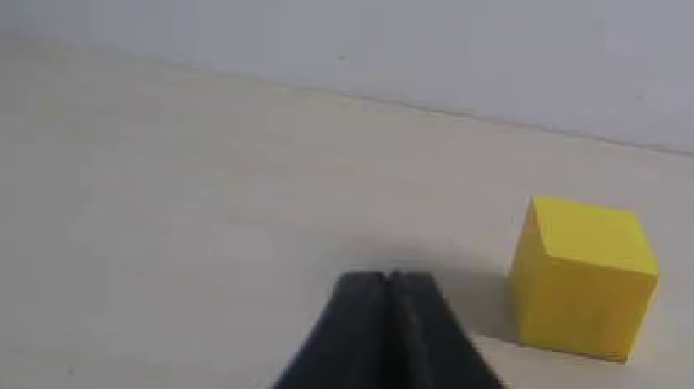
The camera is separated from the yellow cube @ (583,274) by forty-one centimetres.
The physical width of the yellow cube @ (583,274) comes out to eight centimetres.
